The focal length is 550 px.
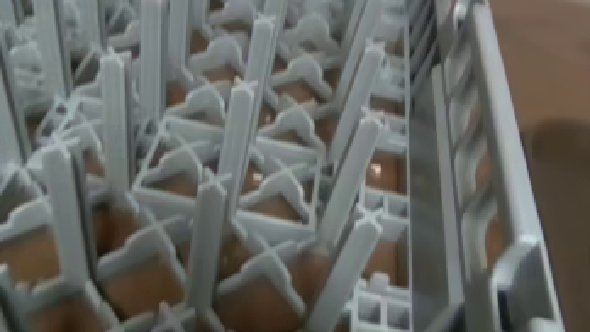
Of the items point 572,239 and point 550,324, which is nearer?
point 550,324

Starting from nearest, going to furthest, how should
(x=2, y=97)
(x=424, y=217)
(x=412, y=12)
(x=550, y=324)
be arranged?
(x=550, y=324) < (x=2, y=97) < (x=424, y=217) < (x=412, y=12)

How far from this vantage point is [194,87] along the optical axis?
347 mm

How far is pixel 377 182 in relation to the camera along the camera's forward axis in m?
0.330

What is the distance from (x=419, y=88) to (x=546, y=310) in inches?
8.39

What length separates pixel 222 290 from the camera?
0.249 metres

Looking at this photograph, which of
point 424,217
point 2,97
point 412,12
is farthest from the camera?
point 412,12

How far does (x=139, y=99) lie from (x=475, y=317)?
21.0cm

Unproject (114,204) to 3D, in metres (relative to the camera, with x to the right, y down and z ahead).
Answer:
(-0.091, 0.019, 0.274)

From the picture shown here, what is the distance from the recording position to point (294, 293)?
25.1cm

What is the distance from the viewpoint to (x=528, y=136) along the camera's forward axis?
389 mm

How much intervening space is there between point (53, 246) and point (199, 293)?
0.079 m

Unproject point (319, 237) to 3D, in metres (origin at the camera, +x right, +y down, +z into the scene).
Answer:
(0.012, 0.036, 0.274)

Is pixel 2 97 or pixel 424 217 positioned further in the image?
pixel 424 217

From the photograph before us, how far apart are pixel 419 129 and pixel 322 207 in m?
0.097

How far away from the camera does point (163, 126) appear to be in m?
0.308

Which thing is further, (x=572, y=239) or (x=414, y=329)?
(x=572, y=239)

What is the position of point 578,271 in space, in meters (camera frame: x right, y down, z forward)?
(0.160, 0.060, 0.311)

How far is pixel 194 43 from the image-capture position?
0.383 m

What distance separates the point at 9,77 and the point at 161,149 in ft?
0.285

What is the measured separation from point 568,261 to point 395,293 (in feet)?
0.397

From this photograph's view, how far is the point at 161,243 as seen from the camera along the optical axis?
0.252m

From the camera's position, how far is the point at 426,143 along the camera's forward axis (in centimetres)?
31.1
